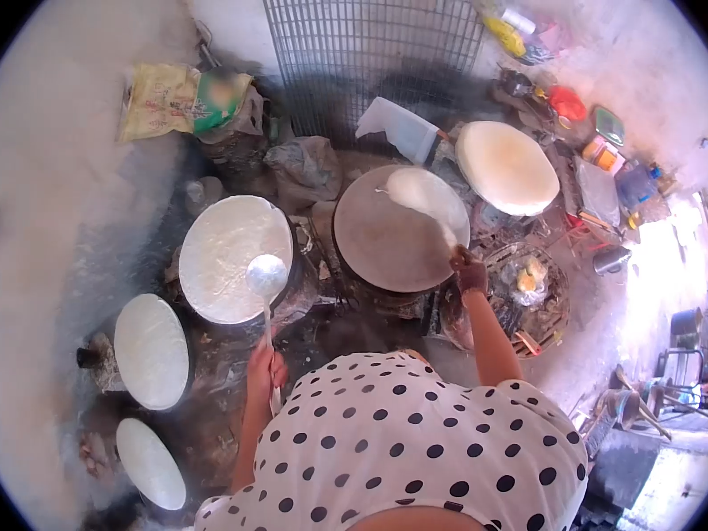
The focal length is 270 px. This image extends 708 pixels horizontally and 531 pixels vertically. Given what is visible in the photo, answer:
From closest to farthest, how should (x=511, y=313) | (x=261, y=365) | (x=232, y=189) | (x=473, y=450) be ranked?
(x=473, y=450)
(x=261, y=365)
(x=511, y=313)
(x=232, y=189)

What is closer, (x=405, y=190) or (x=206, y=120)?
(x=405, y=190)

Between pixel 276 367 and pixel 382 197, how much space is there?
0.510 meters

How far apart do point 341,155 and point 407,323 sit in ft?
3.726

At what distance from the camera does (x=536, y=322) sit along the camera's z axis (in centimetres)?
69.7

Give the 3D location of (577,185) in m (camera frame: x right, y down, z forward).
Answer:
(1.021, -0.375, 0.888)

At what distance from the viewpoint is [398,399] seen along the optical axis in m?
0.289

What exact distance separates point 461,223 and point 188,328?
87.6cm

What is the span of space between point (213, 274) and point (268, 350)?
34.2cm

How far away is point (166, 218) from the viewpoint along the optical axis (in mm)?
1269

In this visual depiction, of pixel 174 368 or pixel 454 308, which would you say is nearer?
pixel 174 368

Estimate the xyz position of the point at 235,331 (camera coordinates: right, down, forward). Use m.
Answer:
(-0.524, 0.289, 1.090)

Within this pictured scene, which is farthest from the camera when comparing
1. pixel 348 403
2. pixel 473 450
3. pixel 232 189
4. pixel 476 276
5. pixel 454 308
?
pixel 232 189

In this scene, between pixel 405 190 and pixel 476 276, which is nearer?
pixel 476 276

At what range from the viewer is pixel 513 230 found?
150.0 centimetres

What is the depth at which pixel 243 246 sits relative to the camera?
70.4cm

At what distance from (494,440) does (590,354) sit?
1.606m

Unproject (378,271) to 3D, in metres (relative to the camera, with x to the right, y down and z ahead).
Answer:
(0.062, 0.014, 0.694)

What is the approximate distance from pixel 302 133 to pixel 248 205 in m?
1.114

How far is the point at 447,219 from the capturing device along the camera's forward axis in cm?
70.3

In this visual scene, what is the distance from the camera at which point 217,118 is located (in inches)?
40.82

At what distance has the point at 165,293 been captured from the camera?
1355 millimetres

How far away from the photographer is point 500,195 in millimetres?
713
